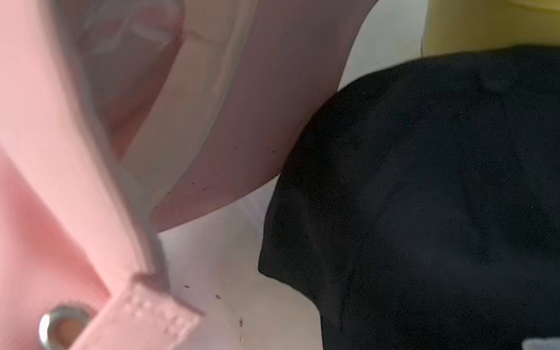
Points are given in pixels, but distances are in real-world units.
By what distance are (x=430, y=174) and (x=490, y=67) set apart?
2.29 inches

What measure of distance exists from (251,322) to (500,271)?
144 mm

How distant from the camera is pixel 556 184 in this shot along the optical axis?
15.4 centimetres

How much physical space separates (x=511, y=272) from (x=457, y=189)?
0.110ft

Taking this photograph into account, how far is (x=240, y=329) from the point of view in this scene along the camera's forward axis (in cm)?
23.7

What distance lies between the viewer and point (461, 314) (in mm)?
150

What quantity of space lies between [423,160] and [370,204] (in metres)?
0.028

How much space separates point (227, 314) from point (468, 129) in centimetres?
16.7

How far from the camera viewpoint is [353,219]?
16.7 cm

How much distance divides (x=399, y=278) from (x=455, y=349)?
1.37 inches

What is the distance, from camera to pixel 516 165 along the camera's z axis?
0.158 metres

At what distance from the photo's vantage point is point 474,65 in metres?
0.179

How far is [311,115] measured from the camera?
0.190 meters

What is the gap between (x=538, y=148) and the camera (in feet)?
0.521

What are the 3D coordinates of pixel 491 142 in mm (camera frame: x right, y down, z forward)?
(88, -12, 162)

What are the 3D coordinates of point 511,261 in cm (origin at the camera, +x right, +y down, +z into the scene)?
(8.5, 3.0, 14.4)

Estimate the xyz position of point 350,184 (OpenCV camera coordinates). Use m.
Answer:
(0.031, 0.004, 0.170)

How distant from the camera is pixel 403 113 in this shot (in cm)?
17.4
